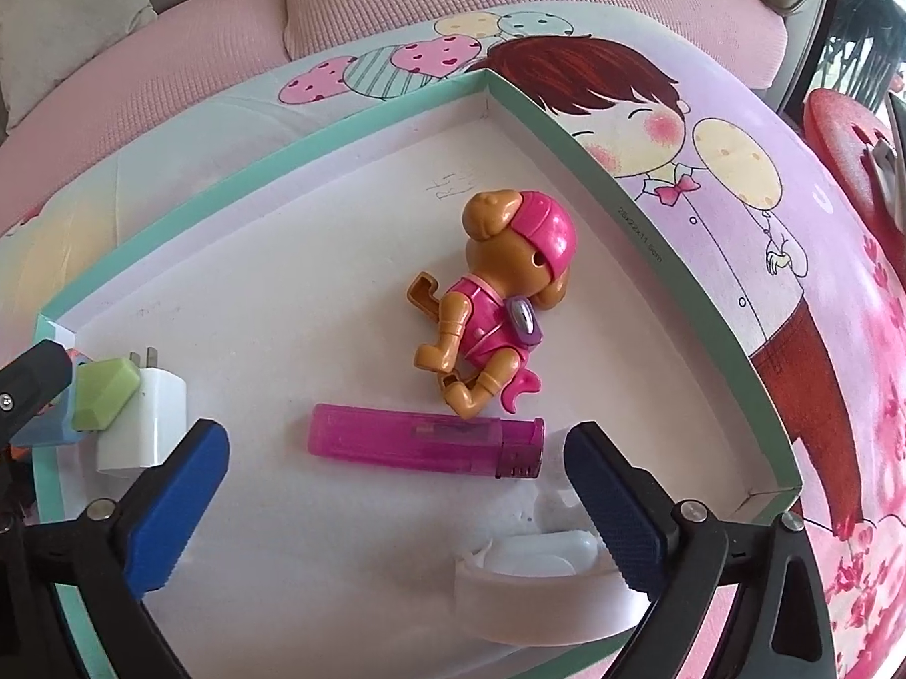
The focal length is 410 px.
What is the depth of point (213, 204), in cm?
18.3
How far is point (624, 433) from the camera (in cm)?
12.2
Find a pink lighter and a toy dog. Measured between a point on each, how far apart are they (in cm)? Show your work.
Pink lighter: at (425, 441), depth: about 12.8 cm
Toy dog: at (492, 301), depth: about 12.9 cm
Offset in the image plane: about 5.0 cm
Depth offset = 12.9 - 12.8 = 0.1 cm
Distance = sqrt(offset in the image plane^2 + depth offset^2) = sqrt(5.0^2 + 0.1^2) = 5.0 cm
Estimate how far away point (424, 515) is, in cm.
12.5
